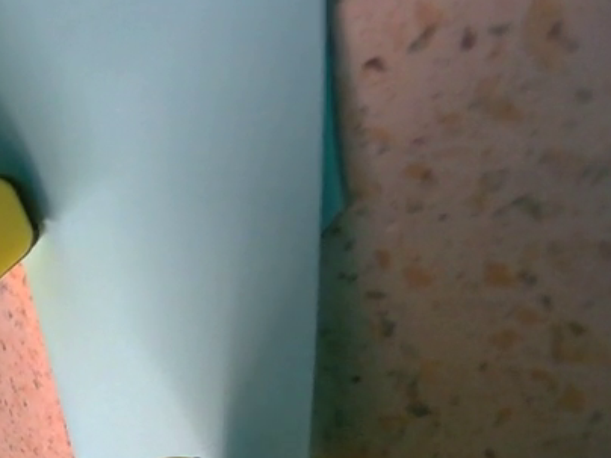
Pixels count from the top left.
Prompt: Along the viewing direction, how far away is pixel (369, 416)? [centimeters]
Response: 8.2 centimeters.

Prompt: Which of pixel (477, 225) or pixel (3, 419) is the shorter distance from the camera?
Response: Pixel (477, 225).

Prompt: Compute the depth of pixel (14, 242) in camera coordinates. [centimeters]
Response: 10.7 centimeters.

